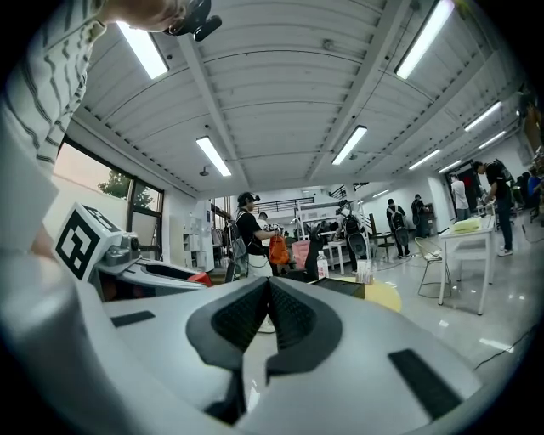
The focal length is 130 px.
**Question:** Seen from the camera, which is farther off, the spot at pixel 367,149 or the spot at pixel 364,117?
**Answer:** the spot at pixel 367,149

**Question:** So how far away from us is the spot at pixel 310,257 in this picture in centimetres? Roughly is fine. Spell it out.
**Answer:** one hundred seventy-eight centimetres

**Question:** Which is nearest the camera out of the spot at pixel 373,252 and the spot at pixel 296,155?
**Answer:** the spot at pixel 296,155

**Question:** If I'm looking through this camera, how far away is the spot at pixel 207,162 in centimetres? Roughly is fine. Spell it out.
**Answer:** two hundred seventy centimetres

